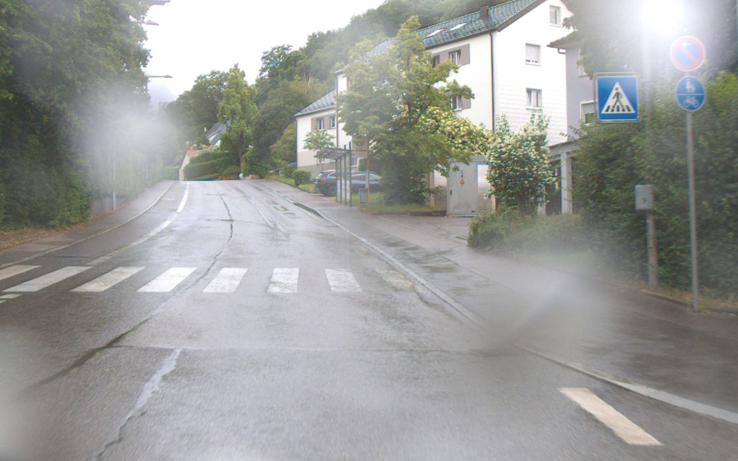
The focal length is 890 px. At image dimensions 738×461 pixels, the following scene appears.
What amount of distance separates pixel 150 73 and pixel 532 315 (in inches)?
1227

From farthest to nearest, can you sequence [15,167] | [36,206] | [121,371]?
[36,206], [15,167], [121,371]

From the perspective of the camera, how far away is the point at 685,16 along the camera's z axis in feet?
112

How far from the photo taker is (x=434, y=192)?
42.7m

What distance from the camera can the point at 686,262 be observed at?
39.5 feet

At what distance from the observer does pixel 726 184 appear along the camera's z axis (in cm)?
1127

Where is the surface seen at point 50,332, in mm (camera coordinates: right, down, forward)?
(-3497, 1063, 9775)

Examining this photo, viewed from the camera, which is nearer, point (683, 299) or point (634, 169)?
point (683, 299)

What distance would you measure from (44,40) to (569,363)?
16.7 m

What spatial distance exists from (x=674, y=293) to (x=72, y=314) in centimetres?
782

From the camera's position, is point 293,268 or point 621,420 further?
point 293,268

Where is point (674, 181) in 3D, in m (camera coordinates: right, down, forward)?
(4.04, -0.62, 11.86)

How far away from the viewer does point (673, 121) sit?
12090mm

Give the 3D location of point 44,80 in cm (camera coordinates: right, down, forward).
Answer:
(-769, -340, 2088)

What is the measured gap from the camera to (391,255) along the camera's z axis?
66.7 ft

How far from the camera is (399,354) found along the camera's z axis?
8546 millimetres

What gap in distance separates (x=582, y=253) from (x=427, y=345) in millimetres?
7761

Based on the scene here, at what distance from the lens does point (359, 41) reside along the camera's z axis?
40908 mm

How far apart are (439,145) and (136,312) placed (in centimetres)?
2980

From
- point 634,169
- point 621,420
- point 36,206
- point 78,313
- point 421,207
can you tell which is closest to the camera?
point 621,420

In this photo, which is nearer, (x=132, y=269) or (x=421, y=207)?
(x=132, y=269)

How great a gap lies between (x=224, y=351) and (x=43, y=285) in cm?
678

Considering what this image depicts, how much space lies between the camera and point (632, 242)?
1342cm
